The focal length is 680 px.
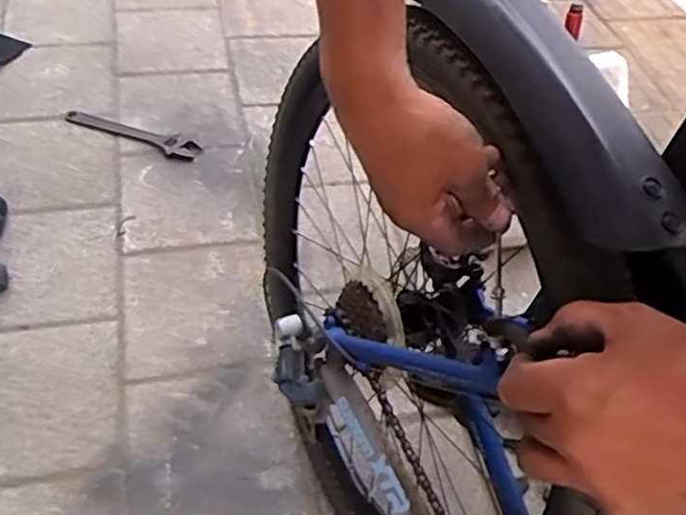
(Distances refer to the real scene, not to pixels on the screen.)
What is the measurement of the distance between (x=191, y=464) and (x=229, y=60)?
0.95 m

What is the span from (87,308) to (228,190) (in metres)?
0.34

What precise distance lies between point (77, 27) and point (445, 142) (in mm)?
1363

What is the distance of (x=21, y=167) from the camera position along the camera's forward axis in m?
1.23

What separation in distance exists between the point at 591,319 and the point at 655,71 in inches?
62.13

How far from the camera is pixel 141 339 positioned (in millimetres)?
1043

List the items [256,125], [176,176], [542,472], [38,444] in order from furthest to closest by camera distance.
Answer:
[256,125]
[176,176]
[38,444]
[542,472]

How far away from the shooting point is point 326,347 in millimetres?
723

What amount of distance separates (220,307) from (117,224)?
254 mm

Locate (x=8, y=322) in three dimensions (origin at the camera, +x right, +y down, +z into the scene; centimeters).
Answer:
(-52.6, 10.1, 104.8)

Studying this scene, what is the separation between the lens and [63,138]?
51.30 inches

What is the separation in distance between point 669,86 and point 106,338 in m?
1.47

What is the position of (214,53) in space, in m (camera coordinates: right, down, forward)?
(-0.292, -0.466, 1.535)

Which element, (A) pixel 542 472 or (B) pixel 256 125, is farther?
(B) pixel 256 125

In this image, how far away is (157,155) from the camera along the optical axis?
1295mm

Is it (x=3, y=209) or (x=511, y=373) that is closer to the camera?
(x=511, y=373)

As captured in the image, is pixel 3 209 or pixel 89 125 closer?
pixel 3 209

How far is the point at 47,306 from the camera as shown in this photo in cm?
107.2

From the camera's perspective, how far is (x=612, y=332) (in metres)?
0.36

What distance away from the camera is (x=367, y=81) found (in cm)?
39.3

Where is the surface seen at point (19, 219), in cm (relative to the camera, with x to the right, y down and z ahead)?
(-55.7, -6.5, 115.0)

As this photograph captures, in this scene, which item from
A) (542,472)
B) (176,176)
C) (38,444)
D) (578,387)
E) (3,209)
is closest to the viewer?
(578,387)

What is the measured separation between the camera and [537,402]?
353mm
